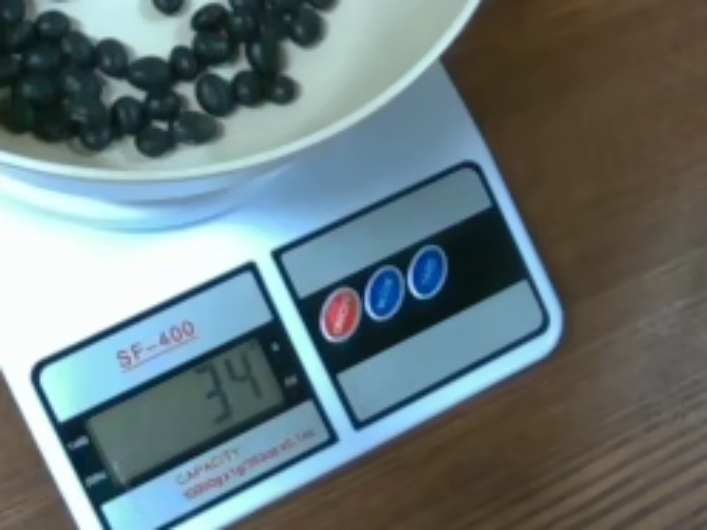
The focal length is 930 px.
To be horizontally centred in the wrist-camera photo, does the display need to move right or left? Right.
Is the display broader than 10 mm? Yes.
